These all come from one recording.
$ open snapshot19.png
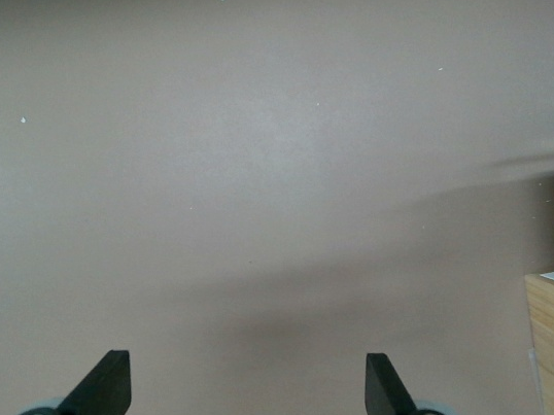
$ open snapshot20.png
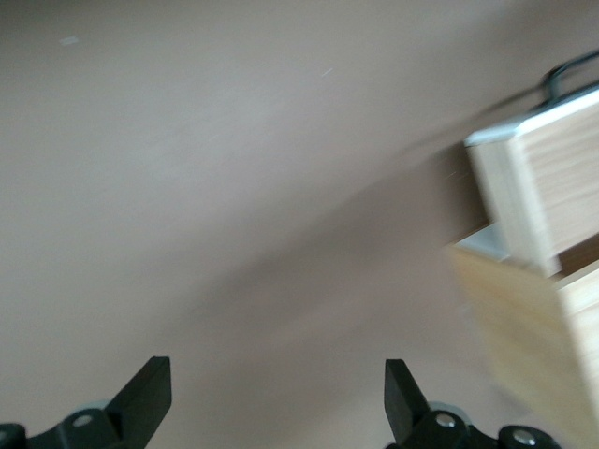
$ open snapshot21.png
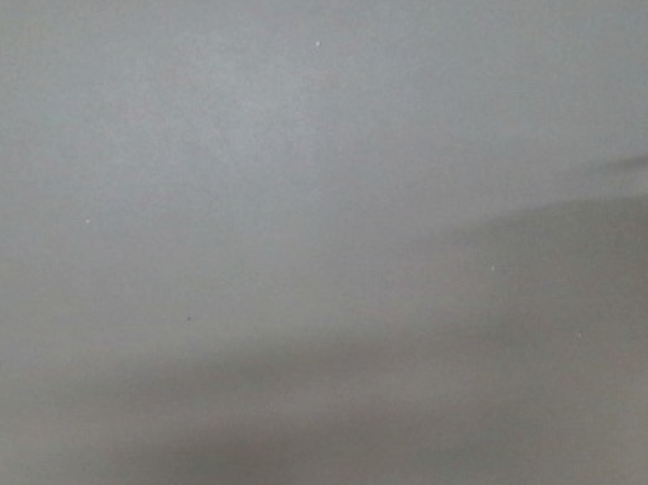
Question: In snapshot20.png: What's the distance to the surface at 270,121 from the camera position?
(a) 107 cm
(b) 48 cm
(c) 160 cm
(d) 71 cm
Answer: b

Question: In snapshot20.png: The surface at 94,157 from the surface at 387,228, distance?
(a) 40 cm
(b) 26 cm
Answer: a

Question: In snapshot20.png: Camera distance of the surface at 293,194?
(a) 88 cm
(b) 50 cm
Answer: b

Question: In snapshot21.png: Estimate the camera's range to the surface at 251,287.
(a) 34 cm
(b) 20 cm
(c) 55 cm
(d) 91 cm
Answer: c

